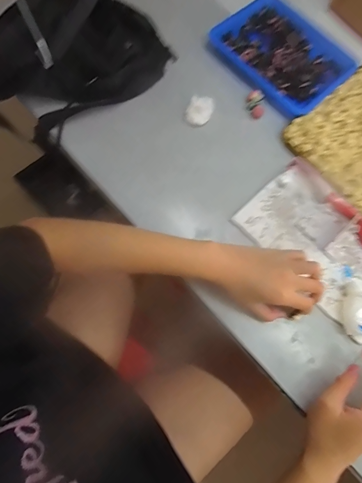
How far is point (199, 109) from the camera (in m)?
0.435
